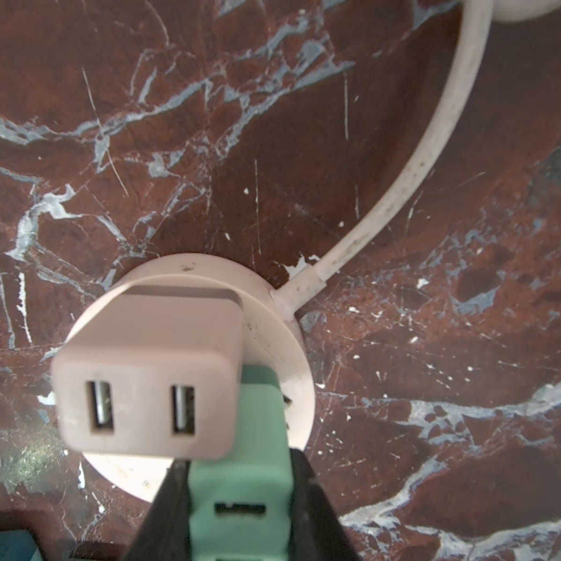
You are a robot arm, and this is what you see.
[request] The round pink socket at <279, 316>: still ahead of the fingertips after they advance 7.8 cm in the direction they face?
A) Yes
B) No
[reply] B)
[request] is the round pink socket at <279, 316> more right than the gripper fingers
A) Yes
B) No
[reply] A)
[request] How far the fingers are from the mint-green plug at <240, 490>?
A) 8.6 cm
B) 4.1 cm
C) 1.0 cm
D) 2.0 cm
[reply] D)
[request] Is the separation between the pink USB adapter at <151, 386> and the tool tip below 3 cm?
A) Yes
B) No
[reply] B)
